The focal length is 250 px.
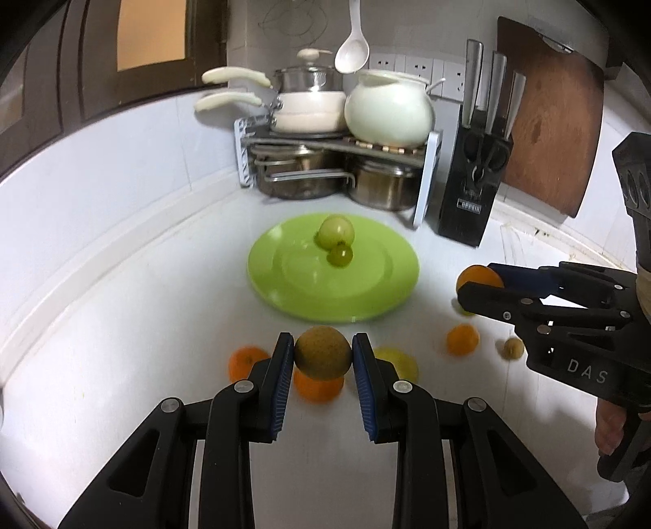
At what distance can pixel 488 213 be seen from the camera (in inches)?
13.28

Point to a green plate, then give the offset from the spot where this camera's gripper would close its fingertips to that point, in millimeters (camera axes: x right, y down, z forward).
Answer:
(366, 301), offset (48, -7, 141)

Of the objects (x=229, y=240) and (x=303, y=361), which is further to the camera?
(x=229, y=240)

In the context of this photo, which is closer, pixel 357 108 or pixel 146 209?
pixel 357 108

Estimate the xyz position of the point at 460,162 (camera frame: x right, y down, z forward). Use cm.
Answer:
(21.2, -17.5, 31.6)

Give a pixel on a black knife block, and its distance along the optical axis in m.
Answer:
[474, 195], 0.337 m

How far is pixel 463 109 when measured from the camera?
248 mm

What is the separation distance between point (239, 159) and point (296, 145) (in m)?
0.16

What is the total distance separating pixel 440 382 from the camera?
0.21 meters

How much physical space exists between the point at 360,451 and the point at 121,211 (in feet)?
1.58

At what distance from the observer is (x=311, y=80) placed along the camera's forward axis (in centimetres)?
36.3

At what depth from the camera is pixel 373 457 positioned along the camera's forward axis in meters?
0.16

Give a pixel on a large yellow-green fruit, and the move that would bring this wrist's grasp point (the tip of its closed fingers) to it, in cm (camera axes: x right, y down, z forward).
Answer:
[401, 362], offset (6.1, 3.2, 4.8)

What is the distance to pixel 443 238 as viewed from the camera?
0.40m

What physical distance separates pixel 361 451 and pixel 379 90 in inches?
17.19

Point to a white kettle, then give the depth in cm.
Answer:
(389, 108), 29.9 cm

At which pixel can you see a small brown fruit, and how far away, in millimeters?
[513, 349], 204 millimeters

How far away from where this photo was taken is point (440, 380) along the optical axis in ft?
0.68

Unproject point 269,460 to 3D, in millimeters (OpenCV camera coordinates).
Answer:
(-42, 145, 155)

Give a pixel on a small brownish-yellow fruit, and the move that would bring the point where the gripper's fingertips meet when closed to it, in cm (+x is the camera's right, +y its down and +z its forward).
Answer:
(323, 352), offset (0.0, -0.1, -2.2)

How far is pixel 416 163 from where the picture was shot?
33.3 centimetres

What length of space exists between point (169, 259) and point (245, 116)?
14.57 inches

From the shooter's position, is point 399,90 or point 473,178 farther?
point 473,178
